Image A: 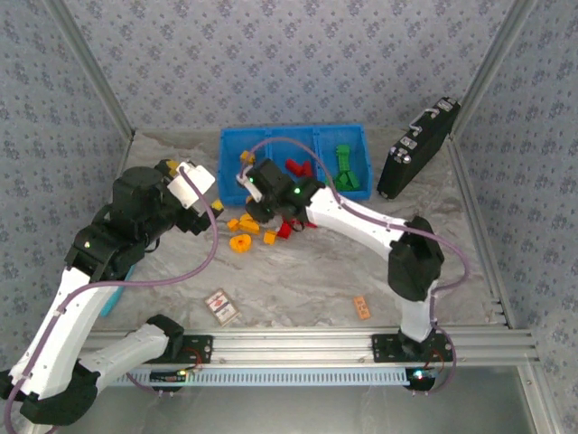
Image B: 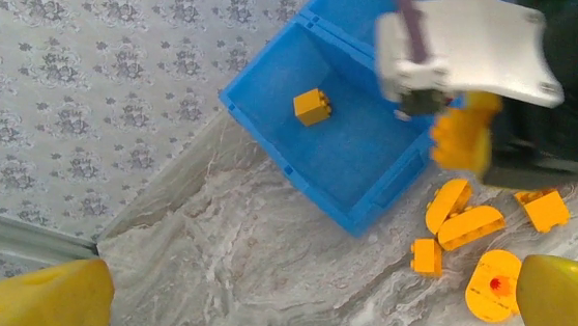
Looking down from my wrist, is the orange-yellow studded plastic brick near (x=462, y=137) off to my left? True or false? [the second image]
false

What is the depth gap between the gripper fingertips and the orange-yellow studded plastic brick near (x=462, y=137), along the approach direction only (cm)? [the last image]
approx. 14.6 centimetres

